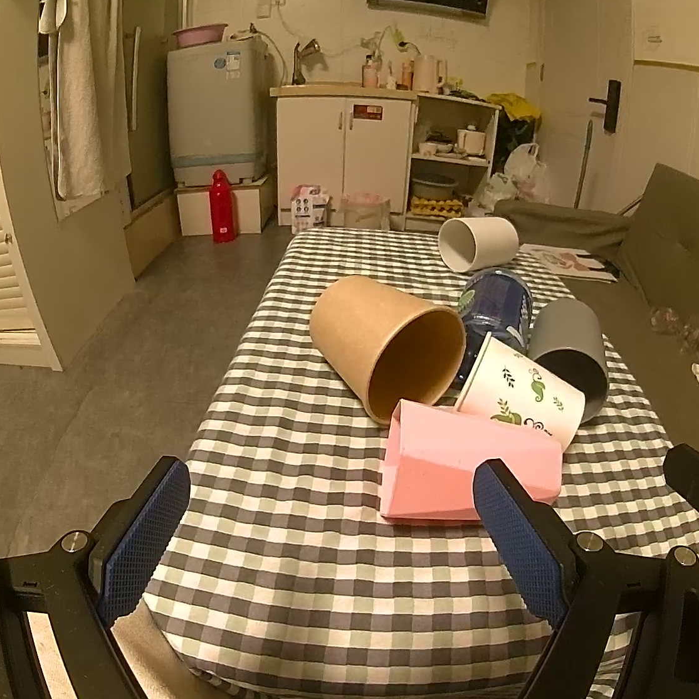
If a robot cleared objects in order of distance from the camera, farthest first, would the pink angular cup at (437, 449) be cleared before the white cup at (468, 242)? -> no
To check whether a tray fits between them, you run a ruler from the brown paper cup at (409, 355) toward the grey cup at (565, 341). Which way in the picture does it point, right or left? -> right
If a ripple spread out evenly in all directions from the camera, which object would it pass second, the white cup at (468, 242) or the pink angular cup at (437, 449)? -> the white cup
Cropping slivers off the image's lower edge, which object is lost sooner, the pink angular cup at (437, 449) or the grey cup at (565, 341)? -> the pink angular cup
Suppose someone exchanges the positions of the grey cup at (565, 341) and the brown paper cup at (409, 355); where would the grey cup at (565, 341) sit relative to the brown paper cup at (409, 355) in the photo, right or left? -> left
